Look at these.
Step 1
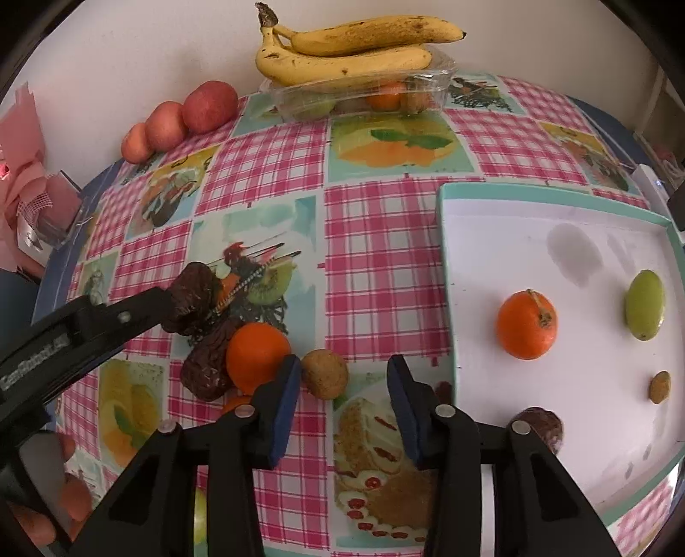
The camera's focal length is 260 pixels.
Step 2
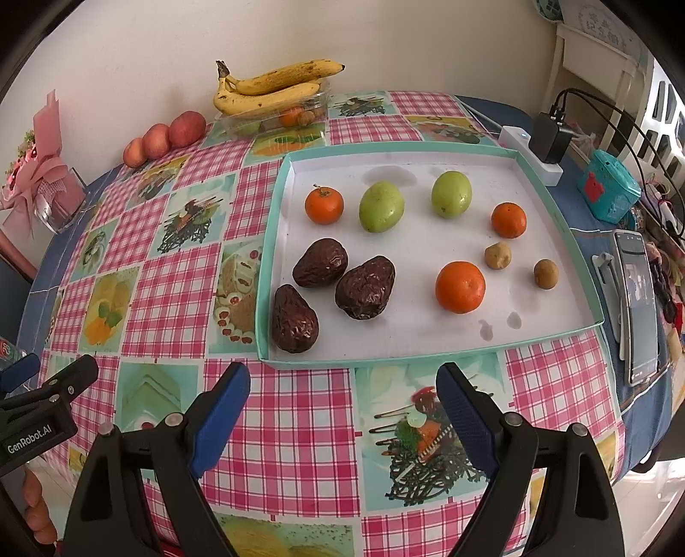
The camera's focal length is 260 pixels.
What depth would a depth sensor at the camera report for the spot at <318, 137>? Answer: Roughly 0.317 m
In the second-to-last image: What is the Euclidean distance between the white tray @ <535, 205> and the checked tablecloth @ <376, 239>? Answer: Roughly 0.116 m
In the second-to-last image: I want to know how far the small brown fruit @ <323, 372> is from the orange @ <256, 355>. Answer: Roughly 0.033 m
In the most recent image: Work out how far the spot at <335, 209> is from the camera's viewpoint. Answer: Roughly 0.222 m
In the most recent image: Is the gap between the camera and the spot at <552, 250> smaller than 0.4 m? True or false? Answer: True
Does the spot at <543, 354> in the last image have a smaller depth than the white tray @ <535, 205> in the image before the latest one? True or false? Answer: False
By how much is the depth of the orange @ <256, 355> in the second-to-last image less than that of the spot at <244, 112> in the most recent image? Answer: 0.179 m
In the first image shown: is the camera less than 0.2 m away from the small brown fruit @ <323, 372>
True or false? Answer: True
